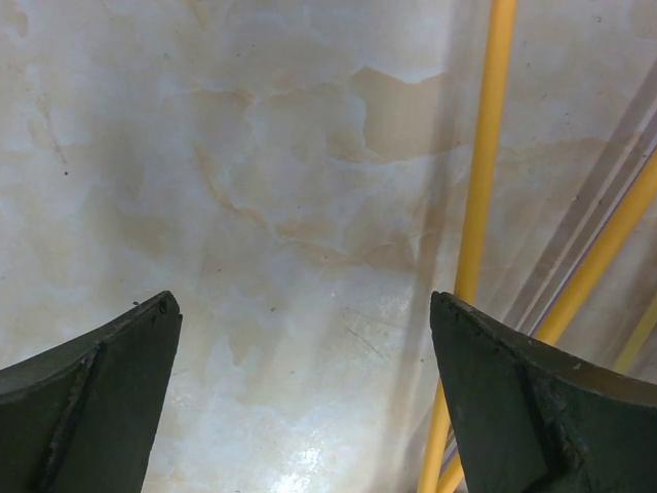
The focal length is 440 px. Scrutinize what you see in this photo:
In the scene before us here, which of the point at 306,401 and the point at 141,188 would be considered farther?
the point at 306,401

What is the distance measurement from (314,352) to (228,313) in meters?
0.037

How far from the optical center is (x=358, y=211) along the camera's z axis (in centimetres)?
15.5

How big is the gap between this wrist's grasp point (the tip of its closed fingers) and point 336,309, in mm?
22

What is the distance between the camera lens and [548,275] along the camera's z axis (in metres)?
0.170

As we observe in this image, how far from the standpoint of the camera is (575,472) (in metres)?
0.072

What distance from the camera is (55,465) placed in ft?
0.239

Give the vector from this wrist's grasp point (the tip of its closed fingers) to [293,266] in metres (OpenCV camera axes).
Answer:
(-0.005, -0.012, 0.011)

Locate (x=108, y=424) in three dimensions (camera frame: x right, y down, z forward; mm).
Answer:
(-48, 39, 93)

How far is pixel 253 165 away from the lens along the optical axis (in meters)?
0.147

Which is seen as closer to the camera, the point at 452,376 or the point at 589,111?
the point at 452,376

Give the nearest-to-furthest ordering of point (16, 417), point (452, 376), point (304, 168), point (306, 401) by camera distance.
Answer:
point (16, 417)
point (452, 376)
point (304, 168)
point (306, 401)

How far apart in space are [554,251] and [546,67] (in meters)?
0.064

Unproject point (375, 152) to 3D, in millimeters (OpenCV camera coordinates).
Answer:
(15, -31, 149)

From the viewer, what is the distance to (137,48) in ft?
0.433

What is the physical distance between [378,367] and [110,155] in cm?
12.5

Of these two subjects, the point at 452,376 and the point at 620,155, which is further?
the point at 620,155

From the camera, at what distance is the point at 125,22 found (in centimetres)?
12.9

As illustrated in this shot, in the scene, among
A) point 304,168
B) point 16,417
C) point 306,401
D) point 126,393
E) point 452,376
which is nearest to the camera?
point 16,417

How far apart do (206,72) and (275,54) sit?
0.073 ft

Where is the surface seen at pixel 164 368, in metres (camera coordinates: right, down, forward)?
(-0.049, 0.037, 0.130)

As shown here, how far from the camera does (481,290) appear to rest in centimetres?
17.0

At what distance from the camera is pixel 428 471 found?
7.63 inches

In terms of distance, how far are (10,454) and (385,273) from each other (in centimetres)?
12.4

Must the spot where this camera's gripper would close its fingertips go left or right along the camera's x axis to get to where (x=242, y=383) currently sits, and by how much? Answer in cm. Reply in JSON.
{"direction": "left", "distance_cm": 2.6}

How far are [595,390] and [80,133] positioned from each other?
0.151m

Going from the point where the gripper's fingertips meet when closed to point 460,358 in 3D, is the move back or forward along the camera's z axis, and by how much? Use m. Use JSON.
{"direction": "back", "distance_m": 0.027}
